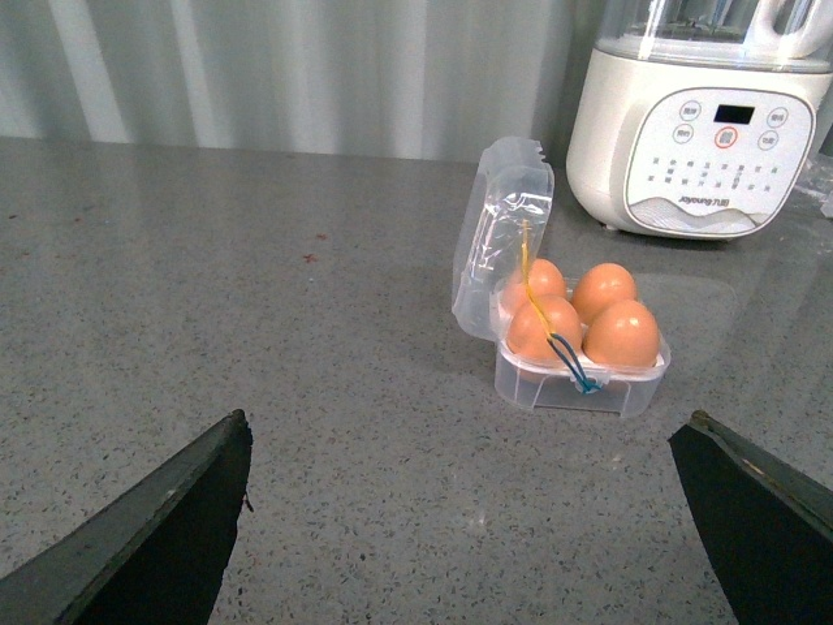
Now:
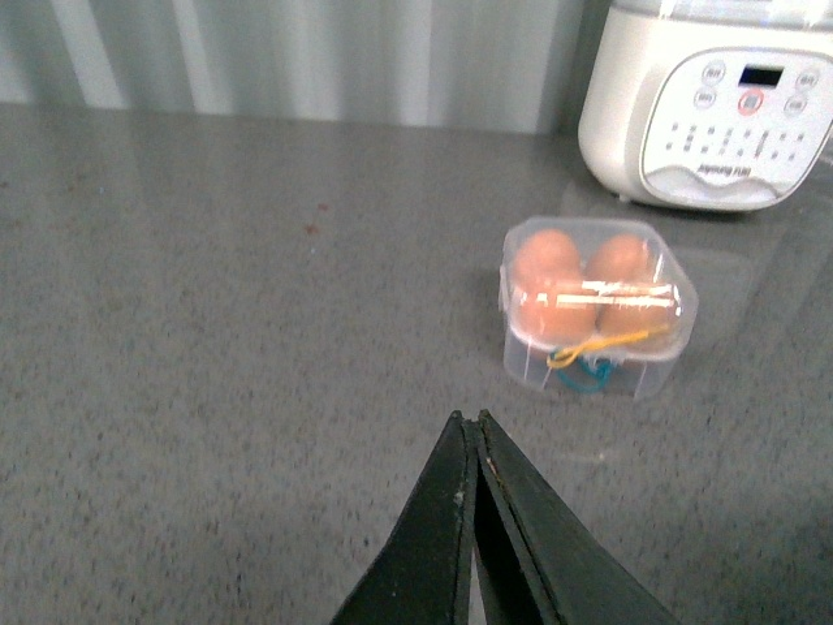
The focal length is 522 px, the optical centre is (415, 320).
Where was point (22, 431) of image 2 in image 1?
[31, 452]
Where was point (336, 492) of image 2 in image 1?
[334, 509]
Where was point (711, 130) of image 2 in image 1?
[690, 164]
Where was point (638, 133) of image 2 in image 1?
[622, 166]
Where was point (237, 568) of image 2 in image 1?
[238, 583]
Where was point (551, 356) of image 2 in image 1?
[539, 378]
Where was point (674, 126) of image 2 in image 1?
[655, 160]
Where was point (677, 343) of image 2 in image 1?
[659, 364]
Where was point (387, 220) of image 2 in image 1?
[382, 249]
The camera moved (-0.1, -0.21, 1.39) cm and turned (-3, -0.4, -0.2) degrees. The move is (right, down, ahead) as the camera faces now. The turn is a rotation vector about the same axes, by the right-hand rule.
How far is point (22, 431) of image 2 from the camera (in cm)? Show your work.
Same point in image 1: (31, 452)
Lens distortion: small
Corrected for the turn = (31, 452) rotated by (3, 0.4, 0.2) degrees = (41, 421)
Shift in x = 41 - 22 = 19 px
Pixels from centre = 41 - 415 = -374 px
Depth = (focal length * move right - pixels from centre * move ahead) / shift = (522 * (-0.1) - (-374) * 1.39) / 19 = (-52.2 - (-519.86)) / 19 = 467.66 / 19 = 24.6 cm
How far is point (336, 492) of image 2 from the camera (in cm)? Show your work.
Same point in image 1: (334, 509)
Lens distortion: small
Corrected for the turn = (334, 509) rotated by (3, 0.4, 0.2) degrees = (338, 478)
Shift in y = 478 - 492 = -14 px
Pixels from centre = 478 - 320 = 158 px
Depth = (focal length * move down - pixels from centre * move ahead) / shift = (522 * (-0.21) - 158 * 1.39) / (-14) = (-109.62 - 219.62) / (-14) = -329.24 / (-14) = 23.5 cm
